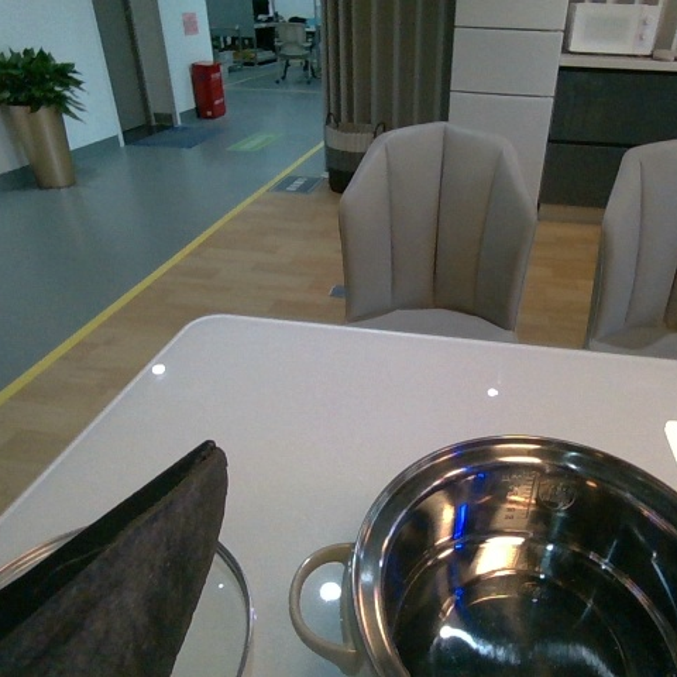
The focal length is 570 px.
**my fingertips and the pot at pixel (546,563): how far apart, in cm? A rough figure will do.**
36 centimetres.

